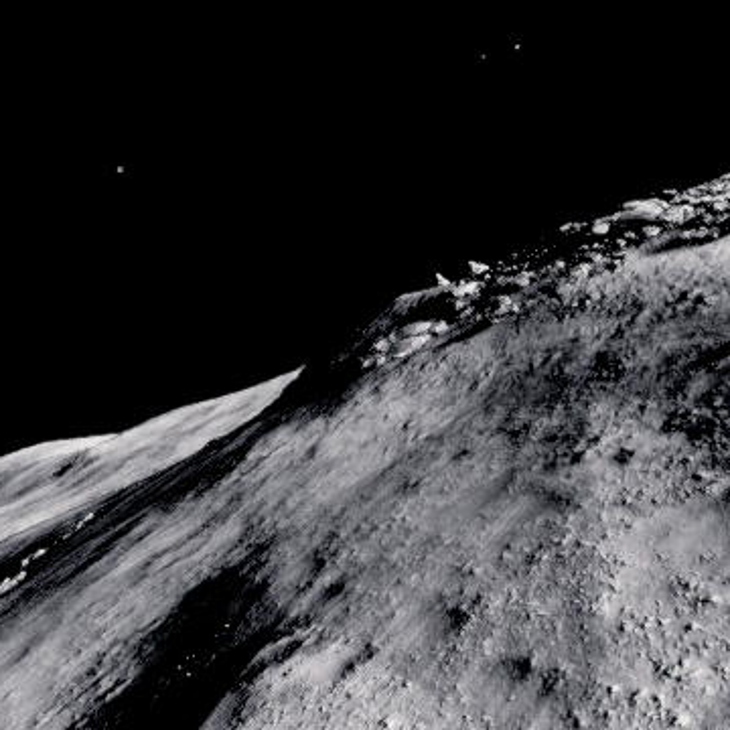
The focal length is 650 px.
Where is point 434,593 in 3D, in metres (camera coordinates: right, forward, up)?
(0.81, 7.32, -2.44)

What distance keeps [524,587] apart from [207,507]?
37.7ft

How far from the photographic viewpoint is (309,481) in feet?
49.5

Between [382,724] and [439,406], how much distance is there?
1127 cm

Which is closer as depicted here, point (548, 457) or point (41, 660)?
point (548, 457)

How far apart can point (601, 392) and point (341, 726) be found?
8100mm

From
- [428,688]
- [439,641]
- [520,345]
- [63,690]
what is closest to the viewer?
[428,688]

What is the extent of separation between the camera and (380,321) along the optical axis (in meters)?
33.4

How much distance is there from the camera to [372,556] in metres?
9.57

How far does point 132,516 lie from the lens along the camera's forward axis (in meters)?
19.8

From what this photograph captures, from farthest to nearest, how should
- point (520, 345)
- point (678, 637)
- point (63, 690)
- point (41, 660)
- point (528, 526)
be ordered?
point (520, 345), point (41, 660), point (63, 690), point (528, 526), point (678, 637)

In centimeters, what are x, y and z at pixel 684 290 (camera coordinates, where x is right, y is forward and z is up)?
(806, 1536, 184)

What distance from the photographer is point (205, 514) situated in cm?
1619

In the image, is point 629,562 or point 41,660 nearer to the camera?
point 629,562

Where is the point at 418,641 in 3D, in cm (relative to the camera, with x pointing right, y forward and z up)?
(56, 648, -260)

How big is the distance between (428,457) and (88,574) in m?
7.99

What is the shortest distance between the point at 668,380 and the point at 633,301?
6.60m

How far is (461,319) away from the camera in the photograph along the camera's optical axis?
23766 millimetres

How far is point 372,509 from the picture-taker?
1157cm

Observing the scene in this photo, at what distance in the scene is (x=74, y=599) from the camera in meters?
14.2

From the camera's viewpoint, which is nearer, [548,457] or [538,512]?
[538,512]

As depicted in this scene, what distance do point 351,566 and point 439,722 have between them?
4608 millimetres

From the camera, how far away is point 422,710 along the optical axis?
5302 millimetres
